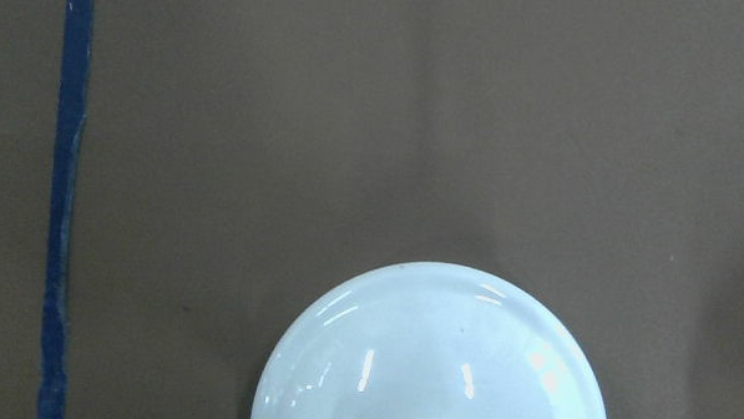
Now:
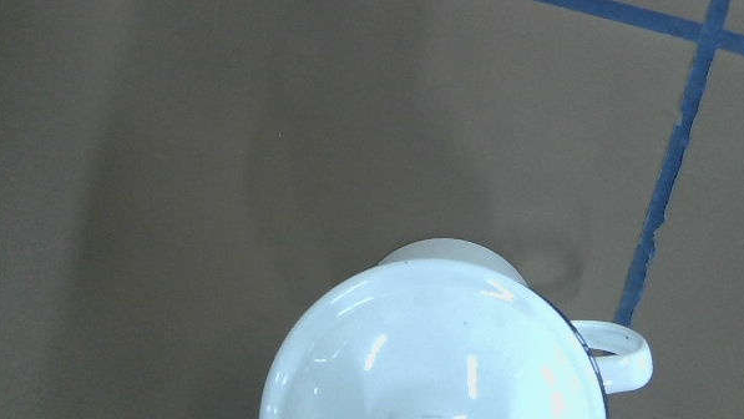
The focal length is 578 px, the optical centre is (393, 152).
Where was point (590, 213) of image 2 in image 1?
out of view
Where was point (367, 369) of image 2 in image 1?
moved
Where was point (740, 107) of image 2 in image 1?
out of view
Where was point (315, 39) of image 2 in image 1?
[701, 92]
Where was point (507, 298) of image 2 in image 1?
moved
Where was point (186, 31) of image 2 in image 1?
[485, 123]
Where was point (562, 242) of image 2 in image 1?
out of view
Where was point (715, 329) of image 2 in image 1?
out of view
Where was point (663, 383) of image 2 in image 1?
out of view
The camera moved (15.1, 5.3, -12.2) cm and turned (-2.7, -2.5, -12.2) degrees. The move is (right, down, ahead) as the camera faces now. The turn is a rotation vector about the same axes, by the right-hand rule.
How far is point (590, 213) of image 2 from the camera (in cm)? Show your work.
In image 1: out of view, so can't triangulate
Depth by eye ≈ 29.6 cm
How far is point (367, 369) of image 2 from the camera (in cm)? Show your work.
In image 1: it moved, so can't triangulate
Depth by eye ≈ 17.4 cm
